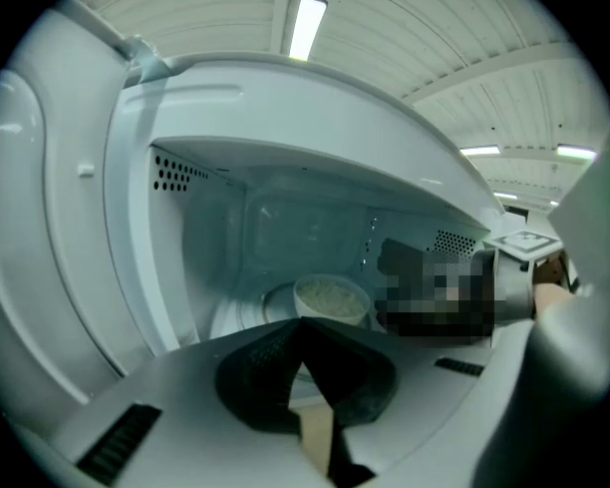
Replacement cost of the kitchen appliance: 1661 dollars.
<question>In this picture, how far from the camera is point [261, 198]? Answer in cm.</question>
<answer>29.2 cm</answer>
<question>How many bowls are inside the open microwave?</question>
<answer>One</answer>
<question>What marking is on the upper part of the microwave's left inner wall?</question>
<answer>A cluster of small dark holes</answer>
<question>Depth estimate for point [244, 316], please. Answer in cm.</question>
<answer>19.0 cm</answer>
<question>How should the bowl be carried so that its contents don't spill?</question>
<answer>Keep it level and upright</answer>
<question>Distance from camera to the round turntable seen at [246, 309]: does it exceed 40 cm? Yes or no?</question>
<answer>no</answer>
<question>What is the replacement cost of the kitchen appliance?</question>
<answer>The replacement cost is 1661 dollars.</answer>
